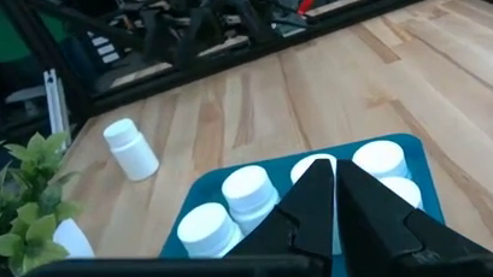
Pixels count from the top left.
[request] The bottle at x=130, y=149 is the goal; which way does the white cap at x=207, y=230 move relative to the camera: farther or closer?
[reply] farther
[request] To reach the white cap at x=207, y=230, does the bottle need to go left or right, judging by the image?
[reply] right
[request] Looking at the picture, is the white cap at x=207, y=230 down or up from the bottle? Just say which.
[reply] down
[request] In terms of width, is the bottle larger than 0.02m? Reply YES or NO.
[reply] YES
